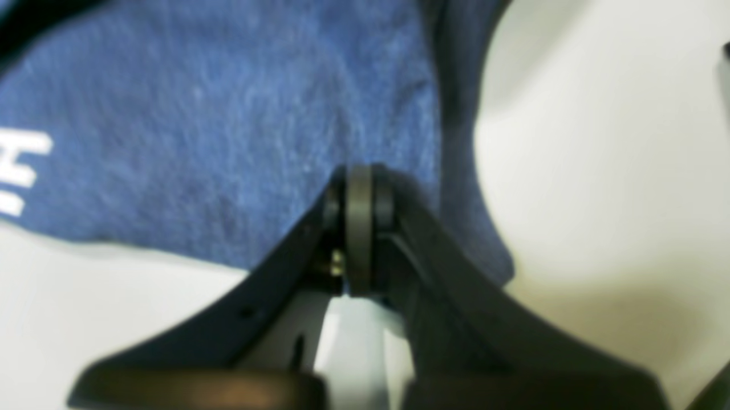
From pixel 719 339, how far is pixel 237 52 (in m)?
0.244

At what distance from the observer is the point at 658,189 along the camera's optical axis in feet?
0.418

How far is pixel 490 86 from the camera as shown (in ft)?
0.417

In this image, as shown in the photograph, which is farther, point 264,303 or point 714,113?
point 714,113

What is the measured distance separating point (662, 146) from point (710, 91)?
3.0cm

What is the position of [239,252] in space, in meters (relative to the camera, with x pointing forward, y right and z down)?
(0.133, -0.054, 0.020)

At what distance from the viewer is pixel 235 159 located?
0.134m

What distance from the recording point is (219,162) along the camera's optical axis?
0.444 feet

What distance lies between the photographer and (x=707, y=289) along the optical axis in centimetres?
13.1

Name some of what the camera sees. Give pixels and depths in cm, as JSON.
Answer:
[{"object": "t-shirt", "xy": [228, 114], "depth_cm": 13.5}]

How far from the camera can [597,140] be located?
12.6cm

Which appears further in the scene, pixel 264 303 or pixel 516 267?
pixel 516 267

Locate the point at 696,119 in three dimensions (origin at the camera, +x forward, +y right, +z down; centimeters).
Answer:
(12.5, 13.5, -3.5)

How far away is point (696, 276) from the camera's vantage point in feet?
0.429

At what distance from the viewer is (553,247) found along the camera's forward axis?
0.426 ft

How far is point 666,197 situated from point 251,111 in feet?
0.581

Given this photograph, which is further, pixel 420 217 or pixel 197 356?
pixel 420 217

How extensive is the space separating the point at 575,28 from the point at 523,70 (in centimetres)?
2.8
